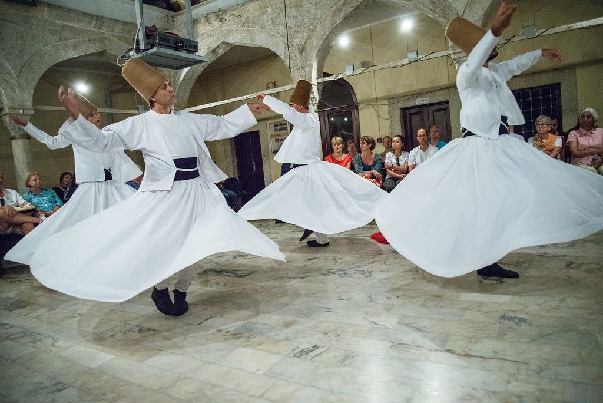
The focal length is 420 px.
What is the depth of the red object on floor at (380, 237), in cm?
485.2
